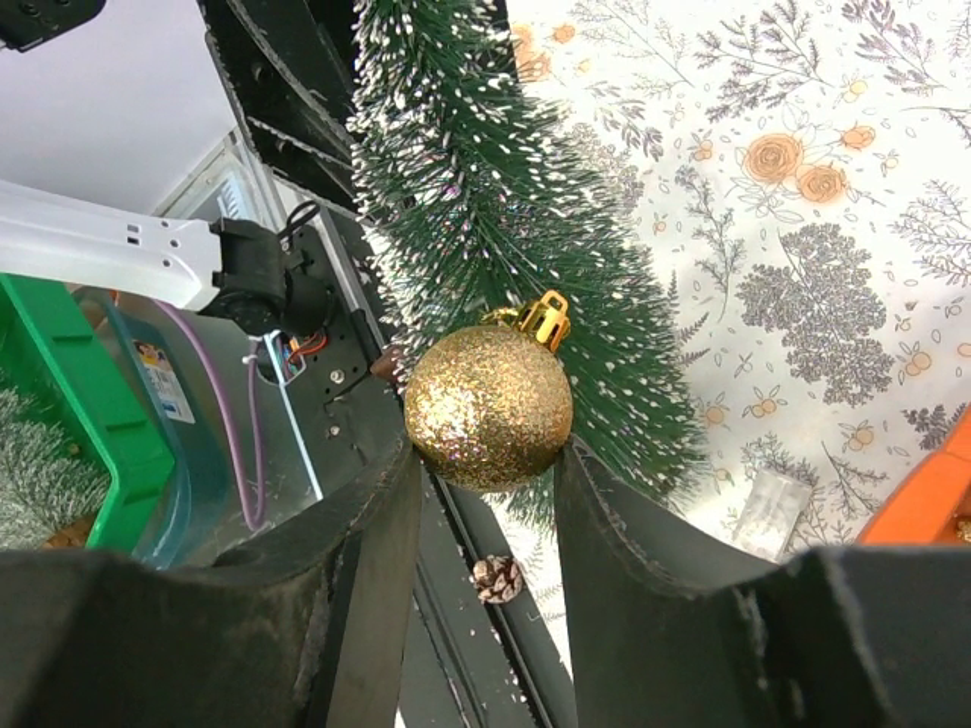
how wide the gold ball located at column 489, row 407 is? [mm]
Roughly 36 mm
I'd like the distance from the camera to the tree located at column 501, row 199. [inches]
Roughly 6.3 in
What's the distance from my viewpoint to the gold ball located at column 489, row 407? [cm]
Roughly 11.9 cm
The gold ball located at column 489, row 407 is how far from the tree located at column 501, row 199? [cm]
Roughly 6.8 cm
